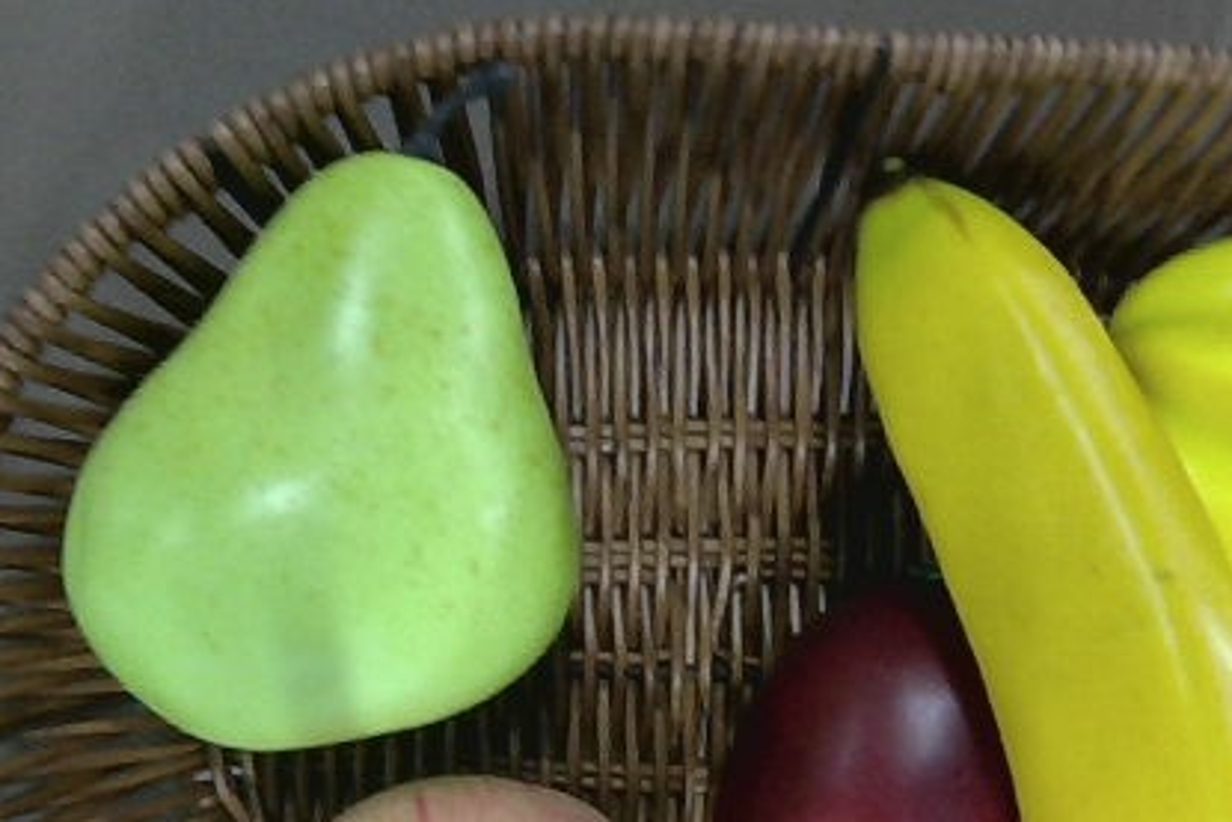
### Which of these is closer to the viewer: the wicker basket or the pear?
pear

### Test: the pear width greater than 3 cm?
Yes.

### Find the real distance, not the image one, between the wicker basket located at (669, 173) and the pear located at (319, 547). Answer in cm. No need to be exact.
9

